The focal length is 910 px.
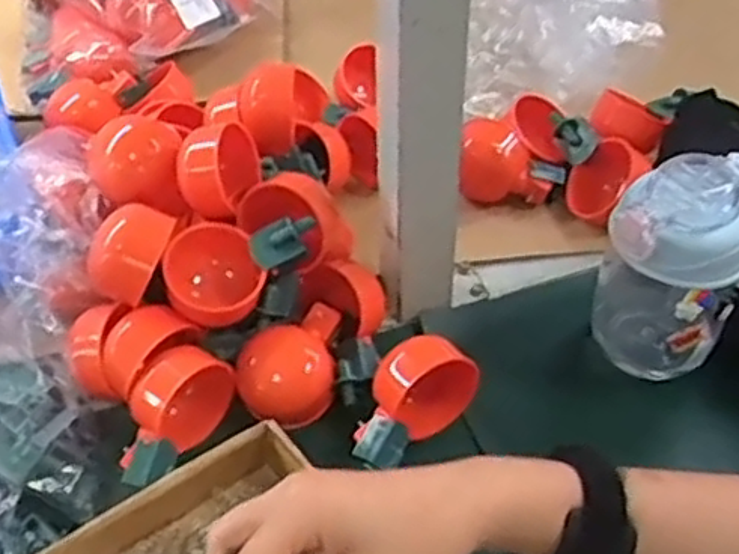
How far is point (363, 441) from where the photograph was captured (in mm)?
544

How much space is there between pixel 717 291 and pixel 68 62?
1.888ft

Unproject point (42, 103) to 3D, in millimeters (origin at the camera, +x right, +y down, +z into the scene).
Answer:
(-290, -155, 805)

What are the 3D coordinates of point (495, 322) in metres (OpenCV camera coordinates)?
(0.088, 0.032, 0.631)

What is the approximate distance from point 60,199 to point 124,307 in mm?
105

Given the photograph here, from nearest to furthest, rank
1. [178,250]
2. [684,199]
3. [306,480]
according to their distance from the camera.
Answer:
1. [306,480]
2. [684,199]
3. [178,250]

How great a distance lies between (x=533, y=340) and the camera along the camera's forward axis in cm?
62.2

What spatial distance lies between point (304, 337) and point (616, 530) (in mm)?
239

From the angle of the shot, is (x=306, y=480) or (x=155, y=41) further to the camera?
(x=155, y=41)

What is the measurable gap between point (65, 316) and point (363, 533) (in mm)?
317

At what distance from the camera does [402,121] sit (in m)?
0.519

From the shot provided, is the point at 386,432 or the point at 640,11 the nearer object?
the point at 386,432

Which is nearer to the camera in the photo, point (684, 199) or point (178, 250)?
point (684, 199)

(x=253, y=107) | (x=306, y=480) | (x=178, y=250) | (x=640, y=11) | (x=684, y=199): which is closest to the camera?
(x=306, y=480)

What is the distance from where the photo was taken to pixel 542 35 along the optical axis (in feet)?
2.503

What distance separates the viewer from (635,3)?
78.1cm

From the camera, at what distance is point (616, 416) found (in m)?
0.595

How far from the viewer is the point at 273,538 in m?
0.383

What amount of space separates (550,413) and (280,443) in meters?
0.187

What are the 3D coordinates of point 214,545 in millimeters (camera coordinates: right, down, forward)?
(-70, 122, 411)

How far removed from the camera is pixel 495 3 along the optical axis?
80.2 cm

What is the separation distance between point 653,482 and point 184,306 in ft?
0.963

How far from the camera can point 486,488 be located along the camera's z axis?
404 millimetres
